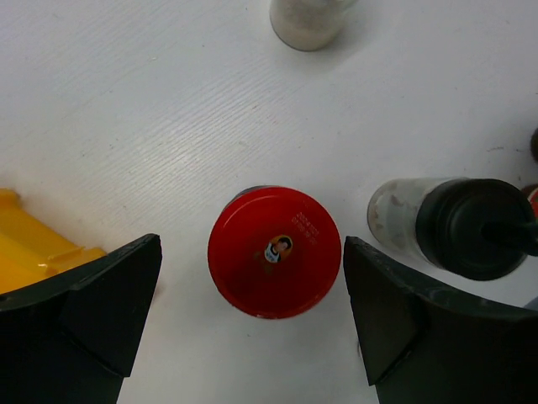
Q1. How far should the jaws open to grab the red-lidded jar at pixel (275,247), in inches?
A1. approximately 2.6 in

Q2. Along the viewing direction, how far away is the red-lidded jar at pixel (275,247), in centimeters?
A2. approximately 16.1 cm

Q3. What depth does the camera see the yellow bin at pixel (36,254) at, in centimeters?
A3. approximately 21.2 cm

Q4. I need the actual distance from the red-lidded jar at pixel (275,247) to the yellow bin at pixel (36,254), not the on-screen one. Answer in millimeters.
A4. approximately 161 mm

